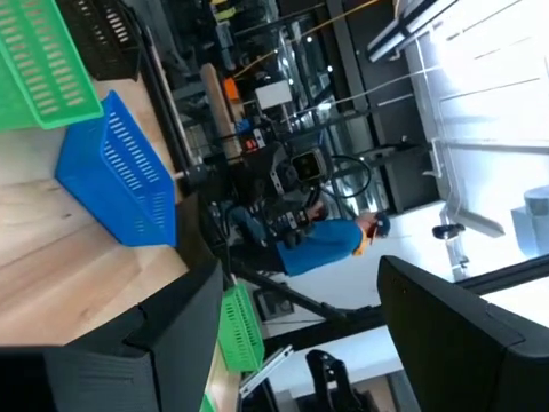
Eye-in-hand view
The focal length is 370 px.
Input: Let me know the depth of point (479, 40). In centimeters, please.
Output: about 301.9 centimeters
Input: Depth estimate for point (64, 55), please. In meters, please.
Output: about 0.333 meters
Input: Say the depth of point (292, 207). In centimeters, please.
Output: about 61.3 centimeters
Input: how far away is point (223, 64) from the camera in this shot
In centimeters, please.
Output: about 456.3 centimeters
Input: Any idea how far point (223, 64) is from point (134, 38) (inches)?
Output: about 169.2 inches
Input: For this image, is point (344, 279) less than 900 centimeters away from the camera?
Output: yes
